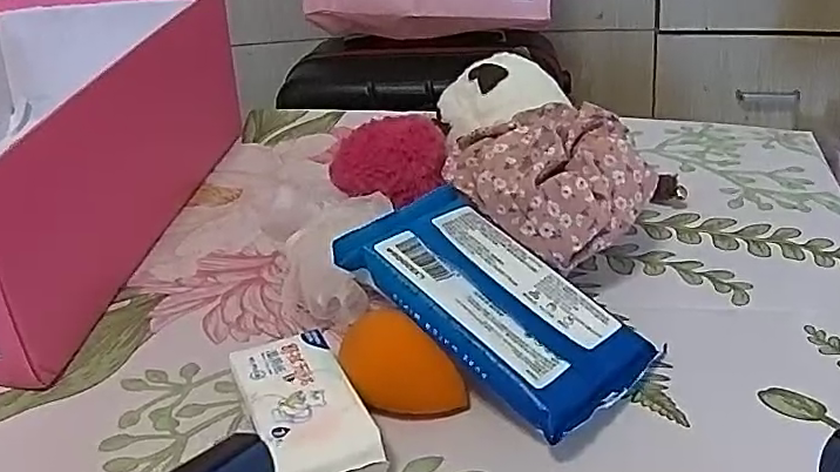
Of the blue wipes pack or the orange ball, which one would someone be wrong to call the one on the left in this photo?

The blue wipes pack.

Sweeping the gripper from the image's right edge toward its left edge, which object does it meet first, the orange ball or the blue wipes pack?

The blue wipes pack.

